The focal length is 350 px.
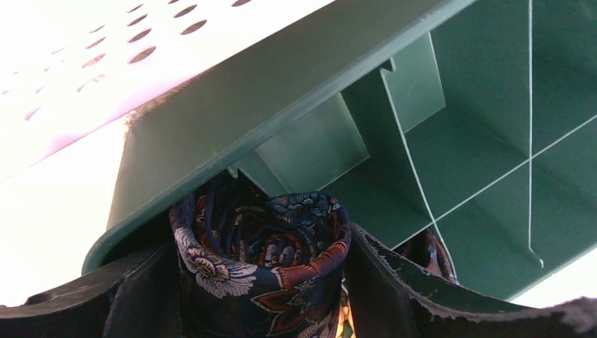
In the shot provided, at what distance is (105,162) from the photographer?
0.172 metres

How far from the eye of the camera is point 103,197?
7.20 inches

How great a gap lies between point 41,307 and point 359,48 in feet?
0.297

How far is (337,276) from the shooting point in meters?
0.102

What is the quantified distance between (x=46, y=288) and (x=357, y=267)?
0.196m

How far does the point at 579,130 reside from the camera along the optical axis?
0.227 m

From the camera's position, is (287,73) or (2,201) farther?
(2,201)

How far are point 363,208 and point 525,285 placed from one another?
0.136 m

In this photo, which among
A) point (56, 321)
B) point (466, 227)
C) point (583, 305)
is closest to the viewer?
point (583, 305)

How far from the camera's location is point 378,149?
197mm

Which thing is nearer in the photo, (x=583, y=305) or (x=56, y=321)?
(x=583, y=305)

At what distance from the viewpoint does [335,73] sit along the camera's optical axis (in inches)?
3.67

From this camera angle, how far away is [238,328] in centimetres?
9.5

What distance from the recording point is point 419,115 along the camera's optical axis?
0.222 m

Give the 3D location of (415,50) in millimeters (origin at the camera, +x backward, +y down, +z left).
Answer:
(-198, -66, -65)

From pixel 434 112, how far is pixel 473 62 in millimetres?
49

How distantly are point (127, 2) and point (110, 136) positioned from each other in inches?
2.50

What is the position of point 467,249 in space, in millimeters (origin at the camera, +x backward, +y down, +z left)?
(-272, 61, -129)

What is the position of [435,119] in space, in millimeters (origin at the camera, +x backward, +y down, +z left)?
(-221, -31, -85)

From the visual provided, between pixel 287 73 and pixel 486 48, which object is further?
pixel 486 48

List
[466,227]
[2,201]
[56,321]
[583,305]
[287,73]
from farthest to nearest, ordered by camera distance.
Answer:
[466,227]
[2,201]
[287,73]
[56,321]
[583,305]

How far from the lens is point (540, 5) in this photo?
7.59 inches

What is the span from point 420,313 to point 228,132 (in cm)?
6.8
